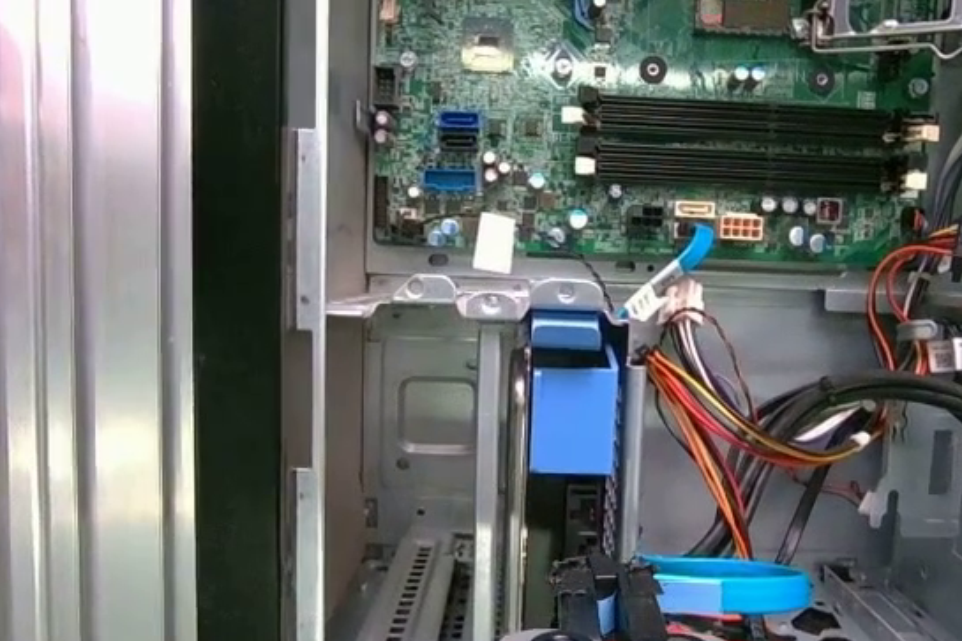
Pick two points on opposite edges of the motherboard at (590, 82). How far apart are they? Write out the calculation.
Real span ≈ 24.5 cm
Endpoints: (373, 82), (931, 82)
Span in pixels = 931 − 373 = 558 px
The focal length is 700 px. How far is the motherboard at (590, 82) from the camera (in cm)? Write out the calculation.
Depth = focal length × real span ÷ span in pixels = 700 × 24.5 ÷ 558 = 30.7 cm
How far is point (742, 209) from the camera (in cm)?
30.9
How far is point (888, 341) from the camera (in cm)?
32.0
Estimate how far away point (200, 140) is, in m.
0.148
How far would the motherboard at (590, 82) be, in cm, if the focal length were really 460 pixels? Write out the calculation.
Depth = focal length × real span ÷ span in pixels = 460 × 24.5 ÷ 558 = 20.2 cm
